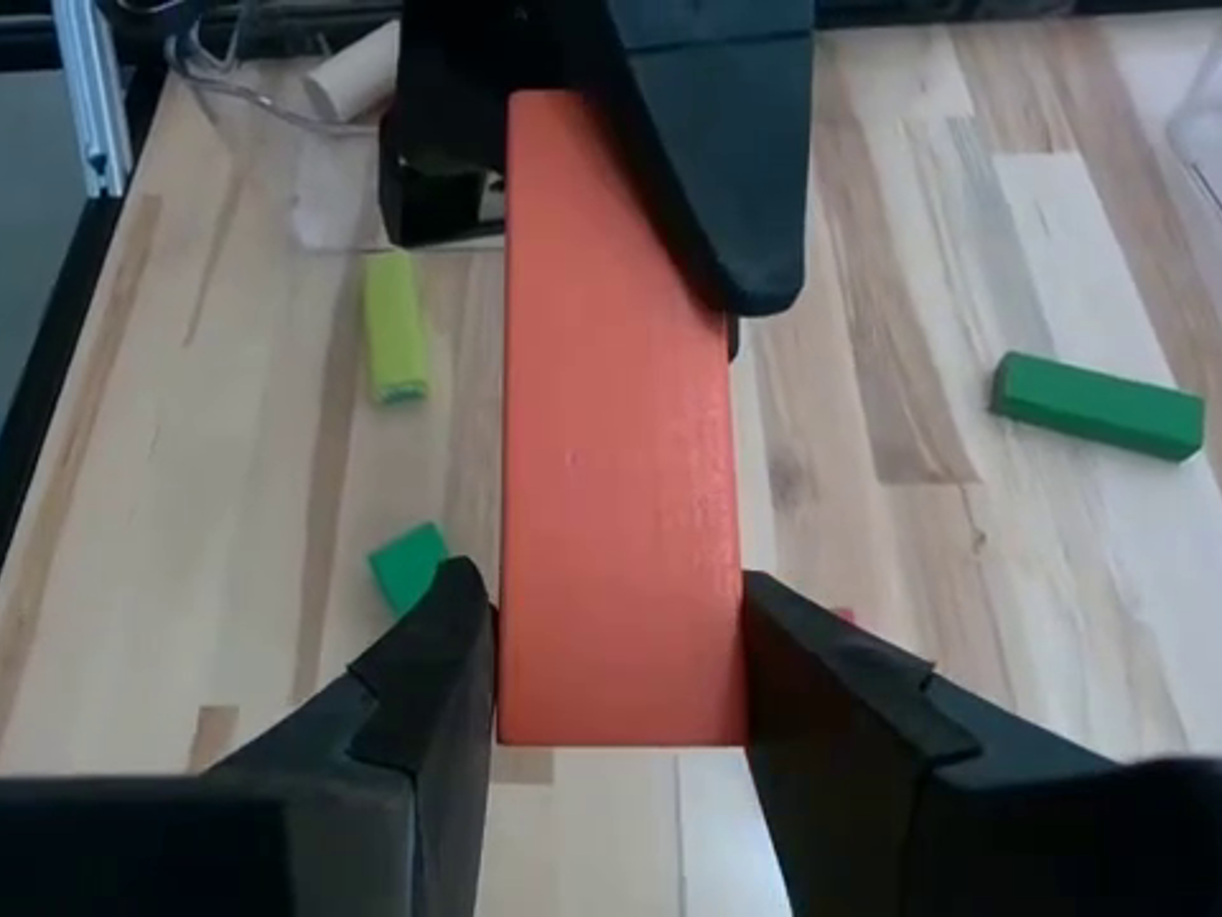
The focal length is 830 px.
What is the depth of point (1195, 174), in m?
0.395
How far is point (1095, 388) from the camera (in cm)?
32.9
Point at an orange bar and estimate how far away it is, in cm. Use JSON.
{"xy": [622, 663], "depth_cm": 9.6}
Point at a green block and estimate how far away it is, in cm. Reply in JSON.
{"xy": [1080, 403], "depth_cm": 32.7}
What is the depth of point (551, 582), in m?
0.098
